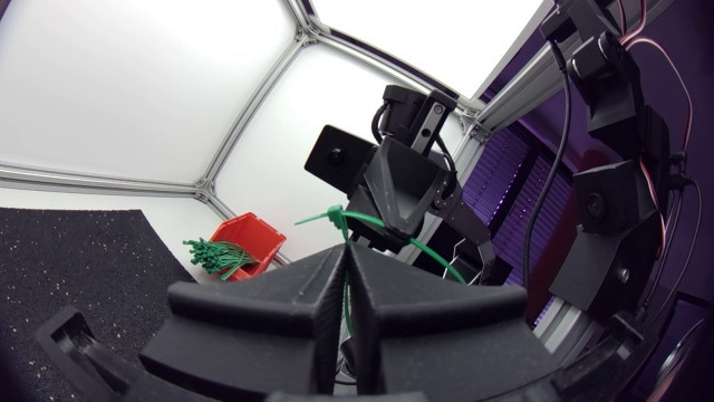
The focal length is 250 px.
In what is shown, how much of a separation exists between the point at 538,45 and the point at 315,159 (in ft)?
6.678

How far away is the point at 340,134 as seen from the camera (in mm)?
203

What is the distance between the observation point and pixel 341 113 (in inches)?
32.98

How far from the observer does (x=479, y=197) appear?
2376mm

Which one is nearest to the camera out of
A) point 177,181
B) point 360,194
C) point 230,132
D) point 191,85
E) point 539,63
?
point 360,194

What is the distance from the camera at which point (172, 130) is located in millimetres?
625

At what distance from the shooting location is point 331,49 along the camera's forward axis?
0.859m

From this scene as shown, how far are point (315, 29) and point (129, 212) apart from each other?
86.2cm

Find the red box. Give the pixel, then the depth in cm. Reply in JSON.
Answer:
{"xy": [251, 232], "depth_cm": 72.2}

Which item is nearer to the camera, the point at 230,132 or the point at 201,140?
the point at 201,140

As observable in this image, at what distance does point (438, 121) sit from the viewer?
0.168 metres

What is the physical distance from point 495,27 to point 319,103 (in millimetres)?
621

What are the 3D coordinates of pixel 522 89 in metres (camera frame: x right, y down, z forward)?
(0.384, -0.201, 0.427)

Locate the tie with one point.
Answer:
[336,216]

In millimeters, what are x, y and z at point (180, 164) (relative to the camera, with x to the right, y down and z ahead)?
(-571, -60, 735)

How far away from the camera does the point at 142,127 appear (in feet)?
1.691

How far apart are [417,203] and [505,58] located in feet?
1.712

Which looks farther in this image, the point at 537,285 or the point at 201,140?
the point at 537,285

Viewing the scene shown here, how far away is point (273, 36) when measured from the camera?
2.496 feet
